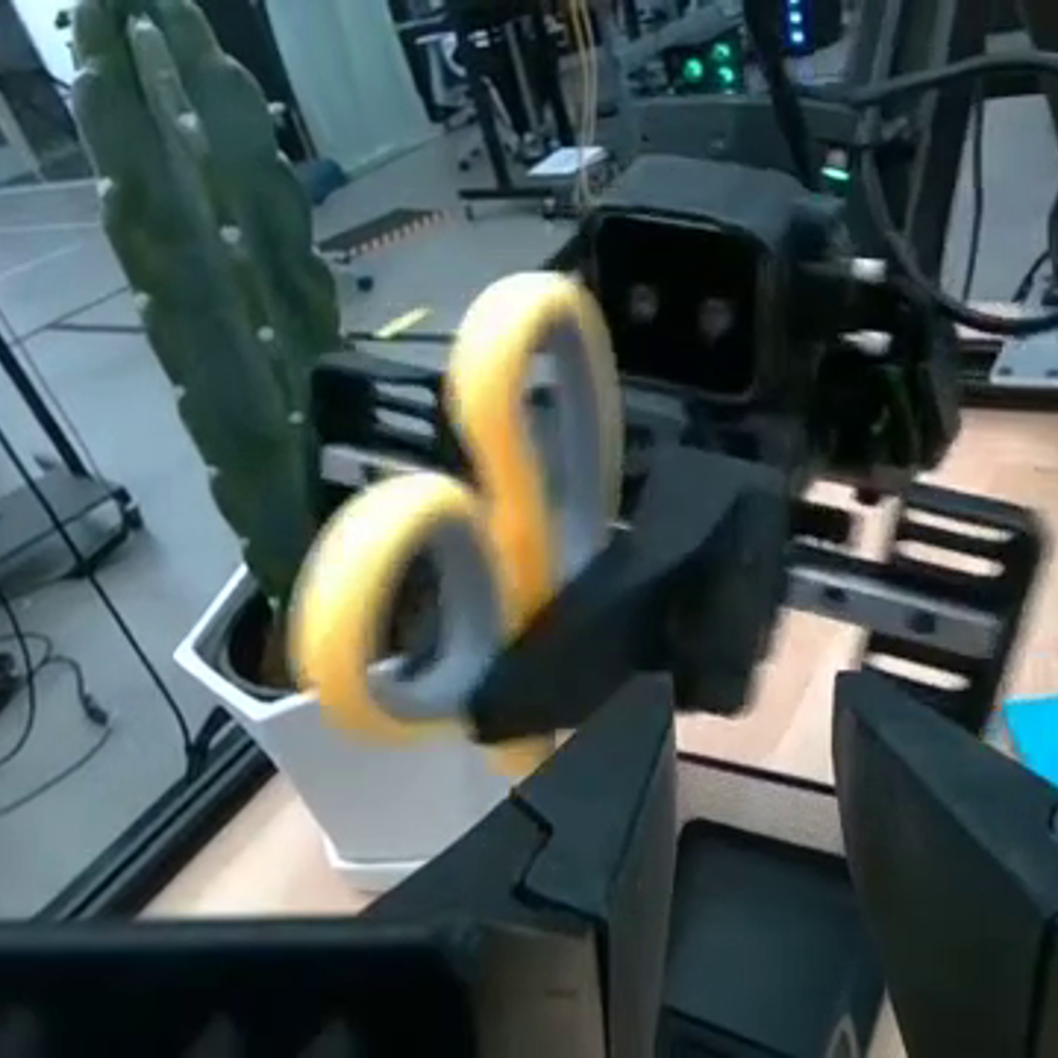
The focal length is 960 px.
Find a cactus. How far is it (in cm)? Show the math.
Pixel: (210, 251)
Edges: (143, 321), (315, 253)
Size in pixels = sqrt((315 - 143)**2 + (321 - 253)**2) = 185 px
Physical size ~ 5.9 cm
Depth = focal length * physical size / size in pixels = 960 * 5.9 / 185 = 30.6 cm
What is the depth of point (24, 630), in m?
2.378
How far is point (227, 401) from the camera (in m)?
0.318
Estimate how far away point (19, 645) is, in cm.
232.4
